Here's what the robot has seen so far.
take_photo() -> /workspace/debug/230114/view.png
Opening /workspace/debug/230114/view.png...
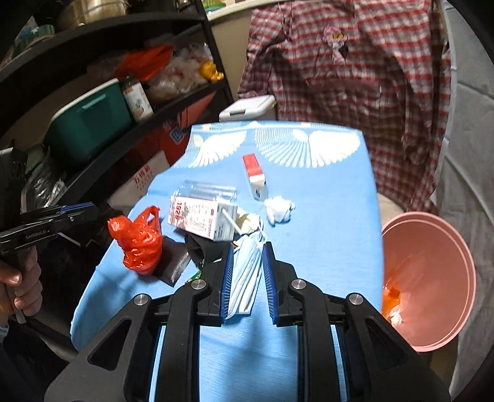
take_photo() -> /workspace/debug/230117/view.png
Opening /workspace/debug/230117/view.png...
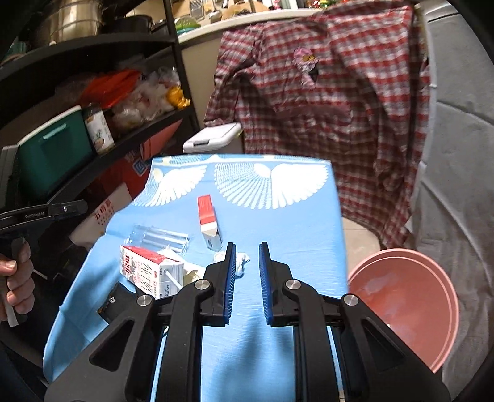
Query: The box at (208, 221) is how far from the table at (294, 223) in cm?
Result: 13.6 cm.
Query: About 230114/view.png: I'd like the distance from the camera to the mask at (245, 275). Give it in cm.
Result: 18.9 cm.
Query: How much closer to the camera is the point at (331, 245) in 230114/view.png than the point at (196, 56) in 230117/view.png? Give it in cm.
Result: 42.1 cm.
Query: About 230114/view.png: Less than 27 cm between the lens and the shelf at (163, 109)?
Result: No.
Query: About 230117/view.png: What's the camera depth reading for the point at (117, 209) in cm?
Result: 50.0 cm.
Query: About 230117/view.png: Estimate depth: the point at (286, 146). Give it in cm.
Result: 78.4 cm.
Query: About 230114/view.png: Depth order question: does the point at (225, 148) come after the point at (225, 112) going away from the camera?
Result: No.
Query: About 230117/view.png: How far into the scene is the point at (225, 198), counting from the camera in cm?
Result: 39.8 cm.
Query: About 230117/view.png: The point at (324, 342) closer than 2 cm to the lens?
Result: No.
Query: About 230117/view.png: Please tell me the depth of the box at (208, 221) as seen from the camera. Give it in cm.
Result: 29.3 cm.
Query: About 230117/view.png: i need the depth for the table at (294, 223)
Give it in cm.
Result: 30.0 cm.
